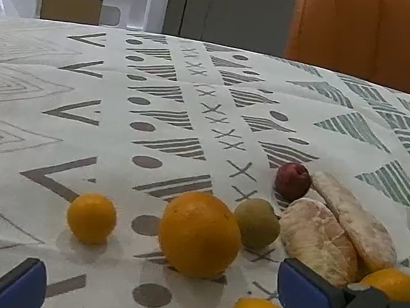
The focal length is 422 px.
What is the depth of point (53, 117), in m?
0.300
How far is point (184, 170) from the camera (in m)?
0.267
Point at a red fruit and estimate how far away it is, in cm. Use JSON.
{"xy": [292, 180], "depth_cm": 26.9}
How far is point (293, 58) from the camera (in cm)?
67.2
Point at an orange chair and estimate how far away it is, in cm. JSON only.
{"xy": [377, 28], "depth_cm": 76.2}
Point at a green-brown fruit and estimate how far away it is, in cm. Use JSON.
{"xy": [256, 221], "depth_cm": 22.6}
